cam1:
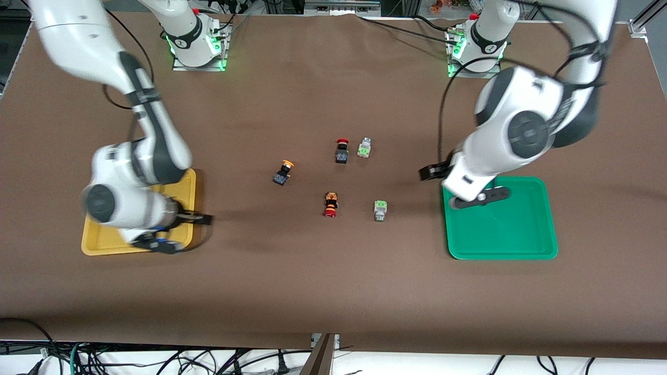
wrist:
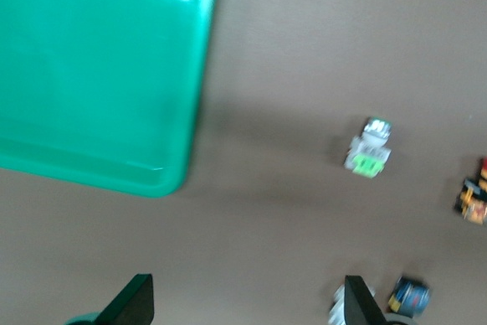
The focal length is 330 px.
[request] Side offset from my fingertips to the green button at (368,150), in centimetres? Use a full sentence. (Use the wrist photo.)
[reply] The lateral offset of the green button at (368,150) from the gripper fingertips is 11.9 cm to the right.
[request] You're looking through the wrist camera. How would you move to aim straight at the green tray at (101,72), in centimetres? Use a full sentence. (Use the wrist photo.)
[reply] Aligning the claw with the green tray at (101,72) in the tool frame takes 17.5 cm to the left and 14.0 cm up.
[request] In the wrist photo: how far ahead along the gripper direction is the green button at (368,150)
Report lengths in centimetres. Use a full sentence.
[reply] Measured along the approach axis, the fingertips are short of the green button at (368,150) by 20.3 cm.
